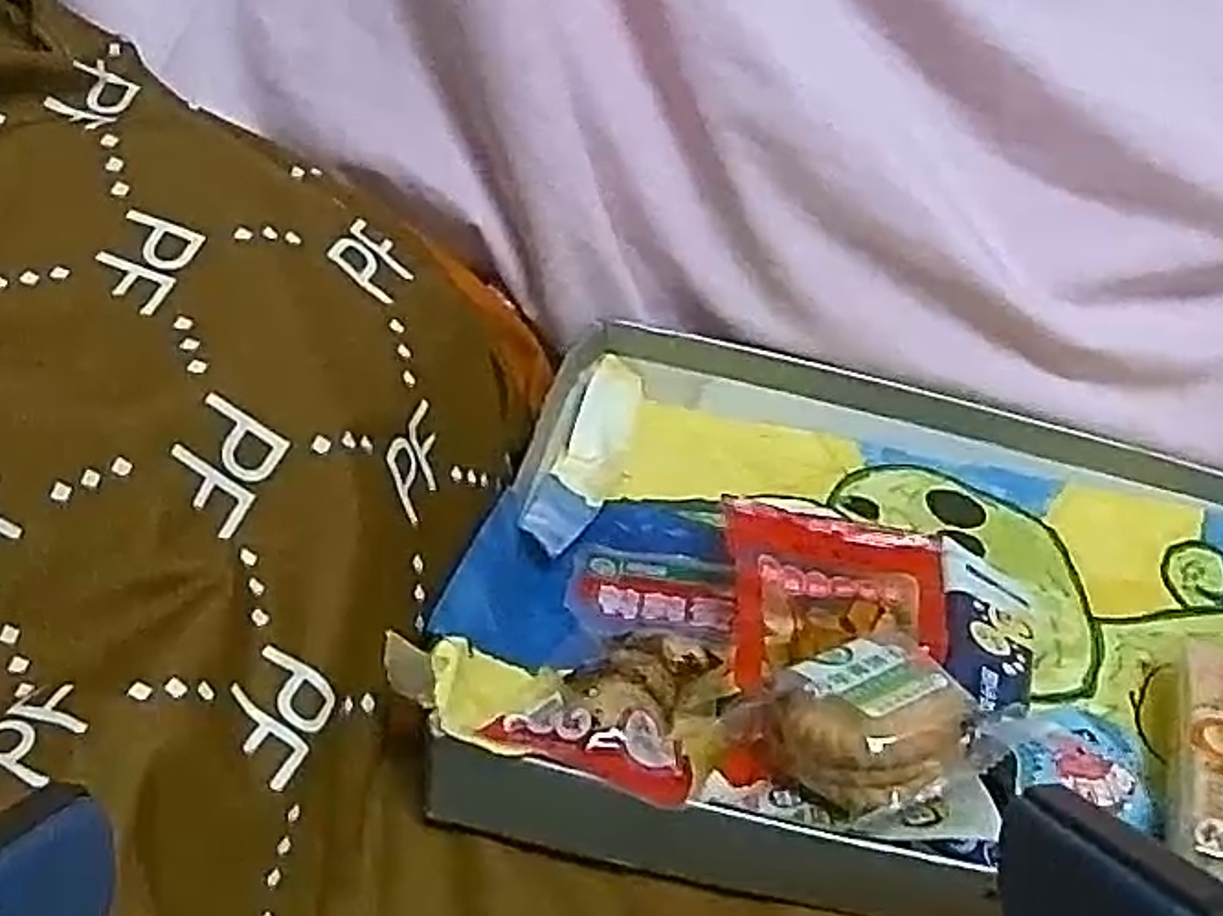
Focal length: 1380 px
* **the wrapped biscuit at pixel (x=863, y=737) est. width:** 5.6 cm
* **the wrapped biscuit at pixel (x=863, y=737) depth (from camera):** 34.3 cm
